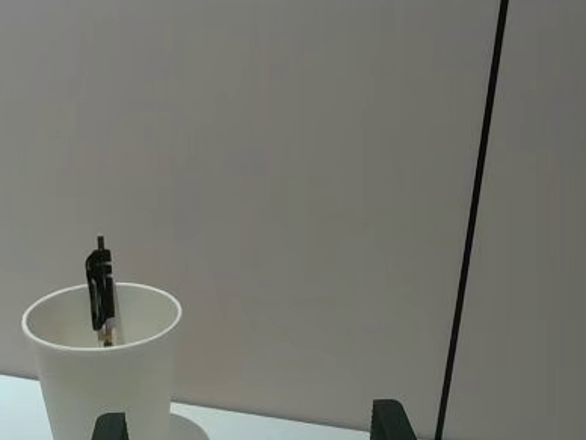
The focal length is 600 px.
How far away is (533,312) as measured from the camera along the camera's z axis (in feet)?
1.225

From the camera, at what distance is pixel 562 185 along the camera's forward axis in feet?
1.141

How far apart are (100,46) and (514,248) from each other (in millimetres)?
282

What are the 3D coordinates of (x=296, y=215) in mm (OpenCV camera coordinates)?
(2, -3, 382)

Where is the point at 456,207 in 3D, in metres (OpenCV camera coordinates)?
(0.096, -0.007, 0.362)

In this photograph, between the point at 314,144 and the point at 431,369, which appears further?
the point at 431,369

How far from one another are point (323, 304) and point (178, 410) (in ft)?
0.457

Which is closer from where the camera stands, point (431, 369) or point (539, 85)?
point (539, 85)

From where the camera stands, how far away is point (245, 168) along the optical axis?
378 mm

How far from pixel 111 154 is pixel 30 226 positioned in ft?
0.293

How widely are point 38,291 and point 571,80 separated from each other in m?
0.378

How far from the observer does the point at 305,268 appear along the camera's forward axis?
0.392m

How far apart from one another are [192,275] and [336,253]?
0.332 ft

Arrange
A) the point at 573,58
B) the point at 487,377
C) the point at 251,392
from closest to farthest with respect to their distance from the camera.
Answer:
the point at 573,58
the point at 487,377
the point at 251,392

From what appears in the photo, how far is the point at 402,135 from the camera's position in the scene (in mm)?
355

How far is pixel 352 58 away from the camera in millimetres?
347

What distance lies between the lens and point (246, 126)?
369mm

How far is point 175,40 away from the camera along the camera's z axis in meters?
0.360

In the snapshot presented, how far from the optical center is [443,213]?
365 mm

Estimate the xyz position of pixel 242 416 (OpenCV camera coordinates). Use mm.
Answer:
(-37, 143, 425)

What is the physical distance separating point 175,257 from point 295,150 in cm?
11.3

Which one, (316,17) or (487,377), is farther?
(487,377)

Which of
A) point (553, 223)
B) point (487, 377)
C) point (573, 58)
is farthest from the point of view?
point (487, 377)
